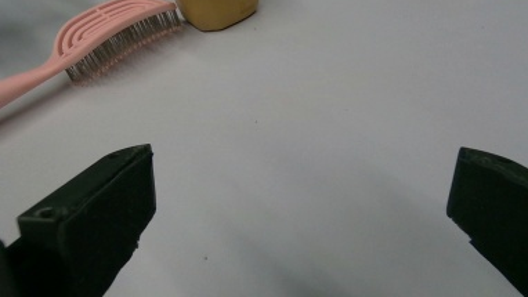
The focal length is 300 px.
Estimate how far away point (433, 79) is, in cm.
22.3
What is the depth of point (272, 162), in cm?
19.1
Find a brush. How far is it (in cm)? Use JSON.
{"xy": [87, 33], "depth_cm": 26.5}
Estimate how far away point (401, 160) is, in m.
0.18
